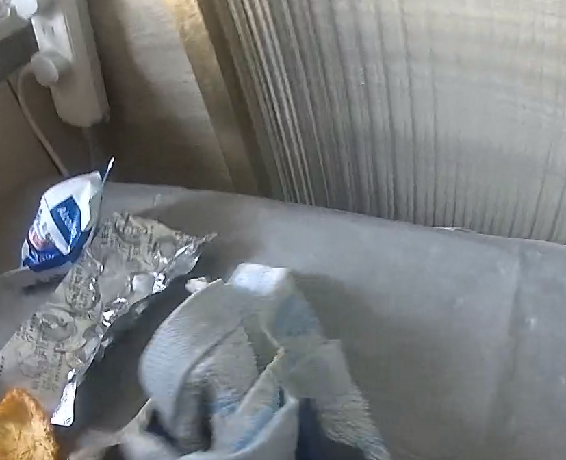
Tell me the distance between the camera and the crumpled paper towel at pixel (227, 397). Round it.
10 cm

Looking at this photo, would you say the spot at pixel (129, 60) is nearer to the camera than the spot at pixel (228, 458)? Yes or no?
No

Which is closest to the camera between the spot at pixel (335, 204) and the spot at pixel (397, 227)?
The spot at pixel (397, 227)

Let me know the depth of the spot at pixel (544, 196). Round it.
23 cm

Using depth, how far is the crumpled paper towel at pixel (227, 397) from the spot at pixel (544, 196)? Round it.
23 cm

Work out how far the spot at pixel (550, 302) is from the camera's viewpoint. Round it.
15 cm

Depth reading at the spot at pixel (38, 384)? Round it.
15 cm

Please determine how far apart the spot at pixel (550, 302) and the spot at pixel (129, 60) are. Round it.
34 cm

